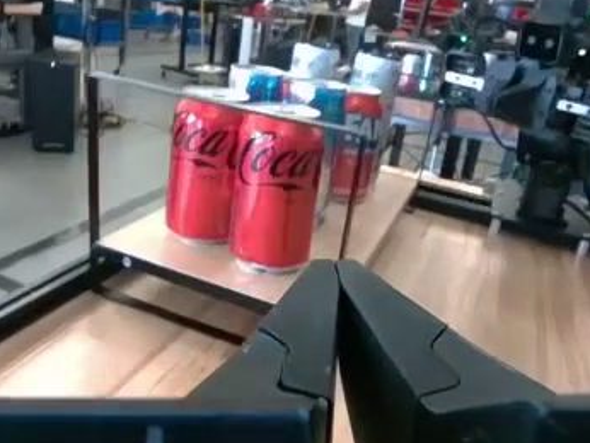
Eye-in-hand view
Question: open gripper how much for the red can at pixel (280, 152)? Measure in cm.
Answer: 6.0 centimeters

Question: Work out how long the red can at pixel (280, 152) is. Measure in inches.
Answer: 5.0 inches

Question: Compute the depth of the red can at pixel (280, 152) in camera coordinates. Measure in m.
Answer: 0.399 meters

